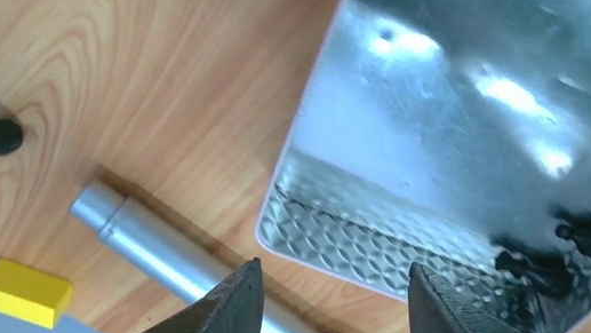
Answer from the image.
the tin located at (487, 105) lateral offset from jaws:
70mm right.
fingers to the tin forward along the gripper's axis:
106mm.
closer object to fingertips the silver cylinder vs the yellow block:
The silver cylinder.
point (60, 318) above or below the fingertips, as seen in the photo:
Below.
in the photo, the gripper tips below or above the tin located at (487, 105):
Below.
